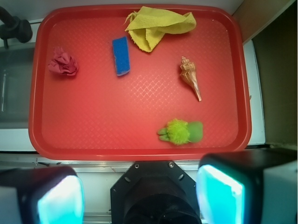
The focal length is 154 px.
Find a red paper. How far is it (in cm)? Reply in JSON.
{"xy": [61, 63], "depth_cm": 25.6}
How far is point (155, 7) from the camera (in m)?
0.28
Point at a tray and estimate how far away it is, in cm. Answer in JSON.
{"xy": [36, 117], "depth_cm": 27.2}
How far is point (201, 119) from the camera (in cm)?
28.1
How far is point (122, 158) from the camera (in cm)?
26.5
